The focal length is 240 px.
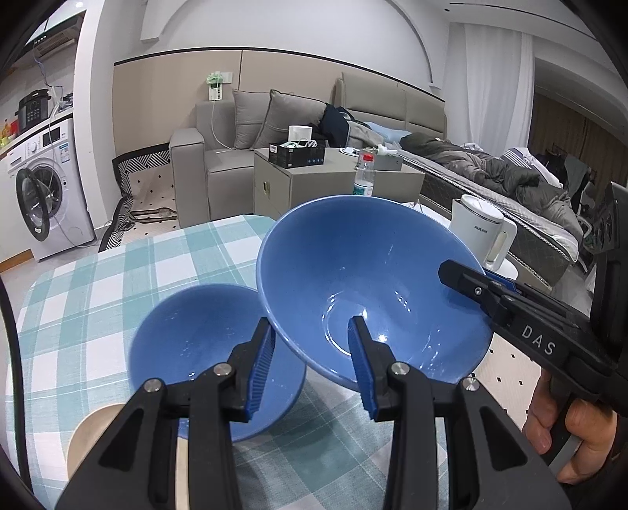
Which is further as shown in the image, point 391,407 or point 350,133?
point 350,133

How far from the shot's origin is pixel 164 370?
0.648 feet

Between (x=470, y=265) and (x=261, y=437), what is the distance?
26.2 centimetres

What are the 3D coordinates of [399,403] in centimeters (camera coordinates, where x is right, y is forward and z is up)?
(2.8, 6.4, -4.6)

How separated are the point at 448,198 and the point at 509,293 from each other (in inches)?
58.26

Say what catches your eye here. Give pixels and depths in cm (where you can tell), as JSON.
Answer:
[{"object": "round cream-coloured plate", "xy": [90, 431]}, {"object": "smaller blue glazed bowl", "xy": [196, 325], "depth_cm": 24.5}, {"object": "green-and-white checked cloth", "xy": [98, 283]}, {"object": "large blue glazed bowl", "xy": [373, 267], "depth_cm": 21.6}]

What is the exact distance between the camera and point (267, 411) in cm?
16.6

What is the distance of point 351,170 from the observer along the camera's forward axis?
0.844 m

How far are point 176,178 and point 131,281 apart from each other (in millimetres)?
919

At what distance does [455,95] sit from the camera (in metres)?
2.276

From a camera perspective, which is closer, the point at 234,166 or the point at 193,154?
the point at 193,154

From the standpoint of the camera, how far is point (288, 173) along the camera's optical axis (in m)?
0.754

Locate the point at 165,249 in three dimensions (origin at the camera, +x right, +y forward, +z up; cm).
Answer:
(-30.8, 43.5, 2.3)

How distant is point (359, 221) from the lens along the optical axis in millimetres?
209

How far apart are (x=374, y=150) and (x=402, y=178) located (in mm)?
196

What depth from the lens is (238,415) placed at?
0.062 meters

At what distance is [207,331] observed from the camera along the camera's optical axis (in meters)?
0.252

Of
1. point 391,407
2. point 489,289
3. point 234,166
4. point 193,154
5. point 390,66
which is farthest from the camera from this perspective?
point 390,66
